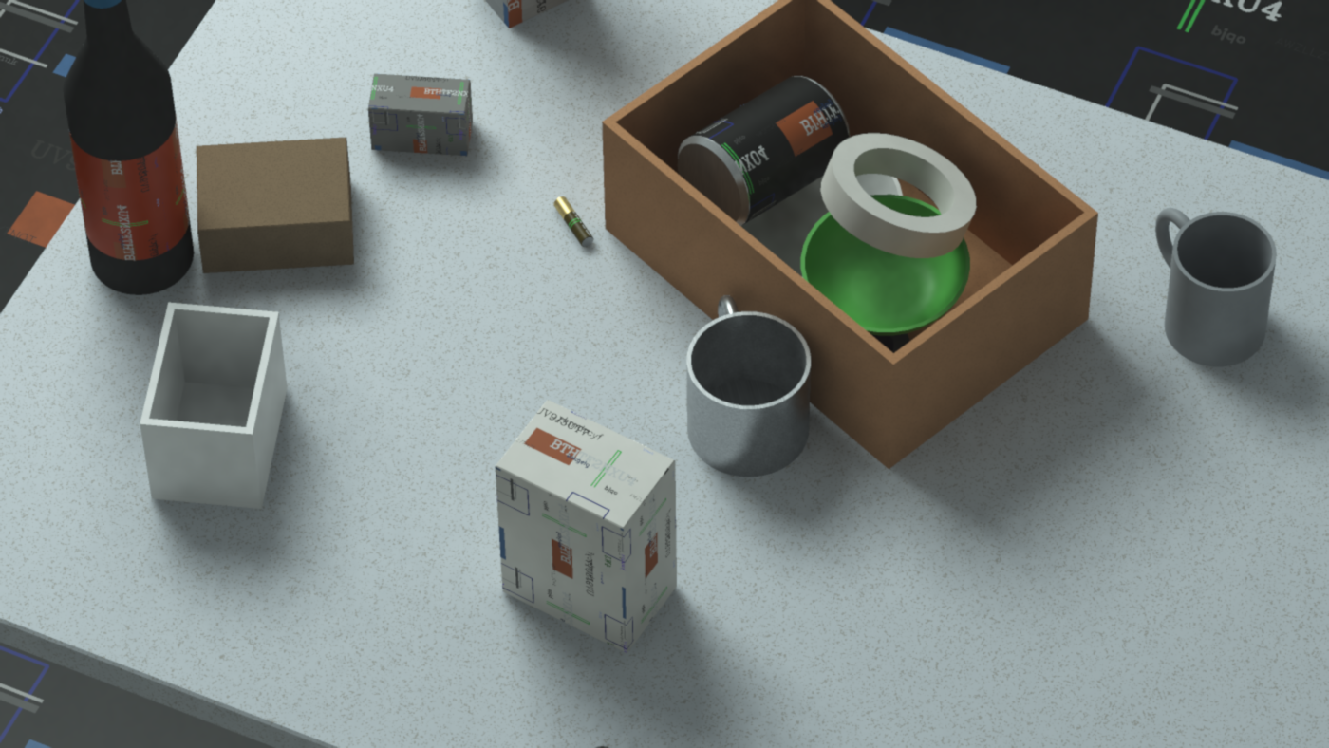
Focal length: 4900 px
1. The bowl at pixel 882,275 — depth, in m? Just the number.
3.51
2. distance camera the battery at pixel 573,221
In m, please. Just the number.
3.59
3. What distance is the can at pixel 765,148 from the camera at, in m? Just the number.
3.50
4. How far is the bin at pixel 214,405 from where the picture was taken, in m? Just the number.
3.49
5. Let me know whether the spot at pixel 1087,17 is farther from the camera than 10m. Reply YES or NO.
NO
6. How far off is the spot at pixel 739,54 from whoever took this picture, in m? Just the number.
3.56
